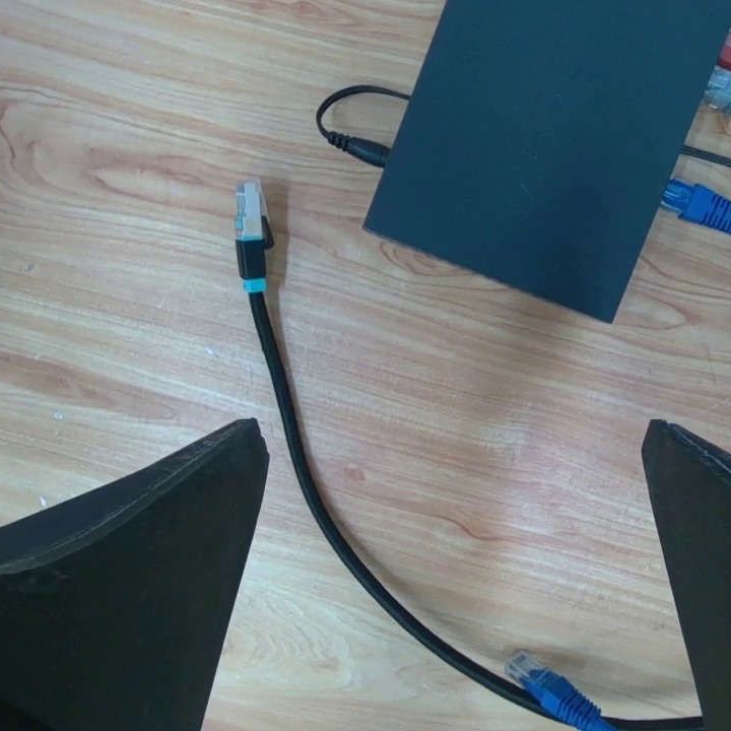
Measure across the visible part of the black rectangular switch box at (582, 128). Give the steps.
Actual size ≈ 9.8 cm
Opposite edges: (422, 68), (674, 163)
Size in the image = √((674 − 422)² + (163 − 68)²) = 269 px
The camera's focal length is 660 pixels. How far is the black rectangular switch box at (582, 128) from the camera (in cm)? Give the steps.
Depth = focal length × actual size / size in the image = 660 × 9.8 / 269 = 24.0 cm
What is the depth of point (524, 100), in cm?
23.5
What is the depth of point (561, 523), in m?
0.28
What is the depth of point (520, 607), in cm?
29.0
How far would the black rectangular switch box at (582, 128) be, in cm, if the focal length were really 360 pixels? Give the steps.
Depth = focal length × actual size / size in the image = 360 × 9.8 / 269 = 13.1 cm
